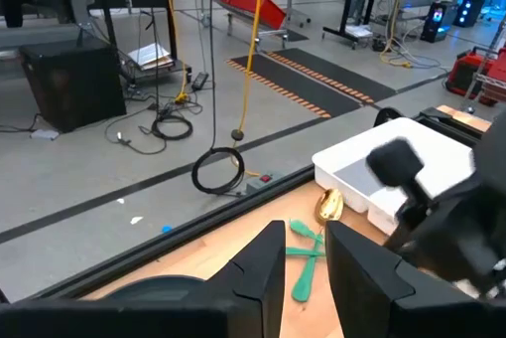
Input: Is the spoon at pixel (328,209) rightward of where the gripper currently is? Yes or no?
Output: yes
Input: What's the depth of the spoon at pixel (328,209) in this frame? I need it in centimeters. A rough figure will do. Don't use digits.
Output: fifty centimetres
